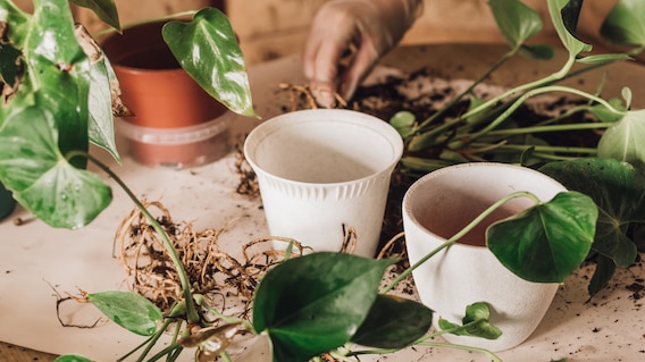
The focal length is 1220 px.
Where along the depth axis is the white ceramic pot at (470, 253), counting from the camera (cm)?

88.6 centimeters

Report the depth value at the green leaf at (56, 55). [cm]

78.6 centimeters

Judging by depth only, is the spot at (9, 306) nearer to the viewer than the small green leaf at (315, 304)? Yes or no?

no

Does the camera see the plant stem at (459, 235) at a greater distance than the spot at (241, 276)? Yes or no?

no

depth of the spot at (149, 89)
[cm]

119.5 centimeters

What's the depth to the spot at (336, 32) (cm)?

132.7 centimeters

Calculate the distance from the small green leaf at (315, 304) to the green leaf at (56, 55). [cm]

23.2 centimeters

